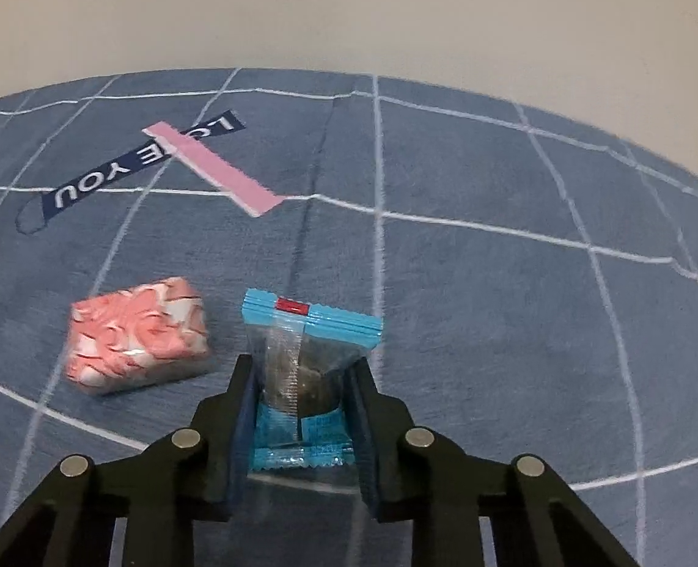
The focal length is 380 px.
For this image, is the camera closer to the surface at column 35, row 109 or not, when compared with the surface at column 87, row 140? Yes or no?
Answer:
no
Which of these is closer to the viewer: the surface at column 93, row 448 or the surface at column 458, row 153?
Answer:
the surface at column 93, row 448
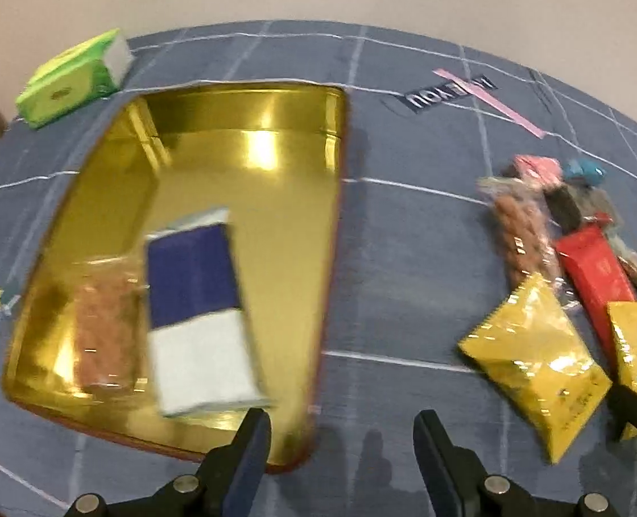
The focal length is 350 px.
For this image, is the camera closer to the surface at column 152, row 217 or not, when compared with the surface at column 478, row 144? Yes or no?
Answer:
yes
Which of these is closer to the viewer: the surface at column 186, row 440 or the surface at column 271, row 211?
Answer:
the surface at column 186, row 440
